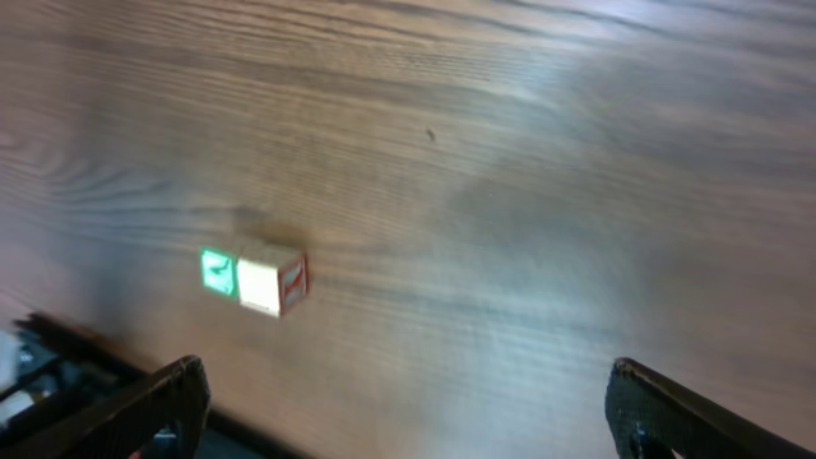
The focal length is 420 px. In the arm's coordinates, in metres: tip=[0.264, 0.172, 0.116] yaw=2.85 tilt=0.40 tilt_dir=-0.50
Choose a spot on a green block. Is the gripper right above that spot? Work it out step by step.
Green block: at (217, 262)
Where the gripper would land: (502, 219)
Gap right in the picture ≈ -0.166 m
Gap up in the picture ≈ -0.041 m
Picture right, in the arm's axes = (cos(yaw), sin(yaw)) = (cos(2.85), sin(2.85)) = (-0.958, 0.287)
Picture up, in the arm's axes = (-sin(yaw), cos(yaw)) = (-0.287, -0.958)
Move = gap right × picture right + gap up × picture up = -0.166 × (-0.958, 0.287) + (-0.041) × (-0.287, -0.958) = (0.171, -0.008) m
New position = tip + move = (0.264, 0.172) + (0.171, -0.008) = (0.435, 0.164) m
Length of the move = √(0.171² + (-0.008)²) = 0.171 m
Lined up (within 0.02 m)? 0.171 ≥ 0.02, so no
